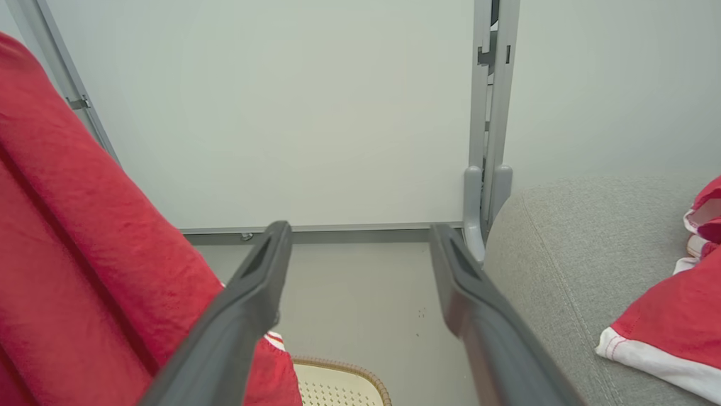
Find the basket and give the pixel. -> (347,395)
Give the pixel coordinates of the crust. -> no crust visible
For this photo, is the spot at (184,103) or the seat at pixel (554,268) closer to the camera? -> seat at pixel (554,268)
